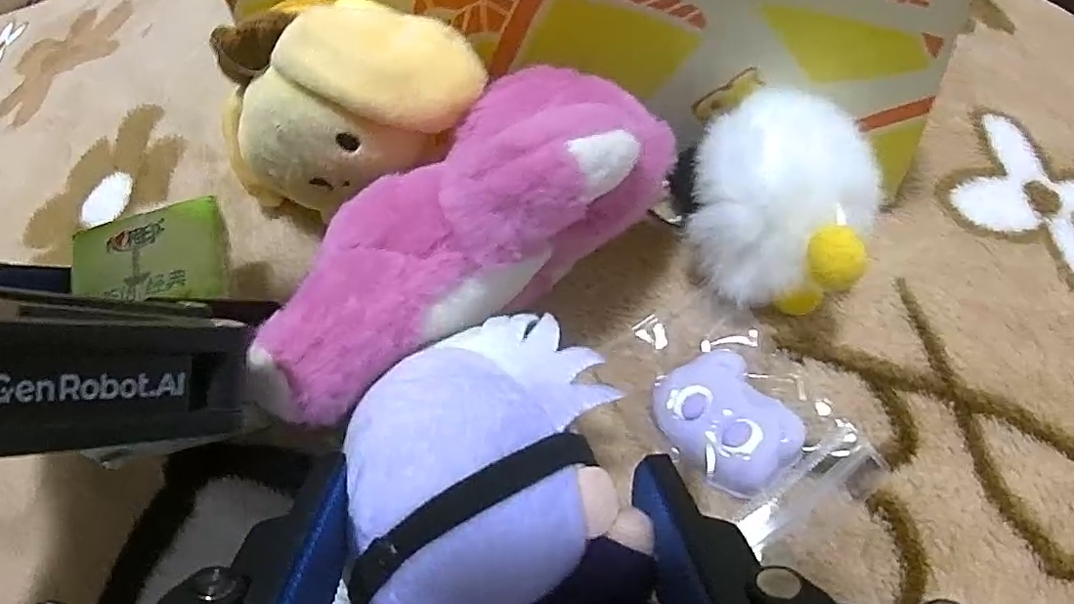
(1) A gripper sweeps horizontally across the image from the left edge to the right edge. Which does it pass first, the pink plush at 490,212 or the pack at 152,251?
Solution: The pack
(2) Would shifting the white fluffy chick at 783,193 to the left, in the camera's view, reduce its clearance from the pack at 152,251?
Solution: Yes
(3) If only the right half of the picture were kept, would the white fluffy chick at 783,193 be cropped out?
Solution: No
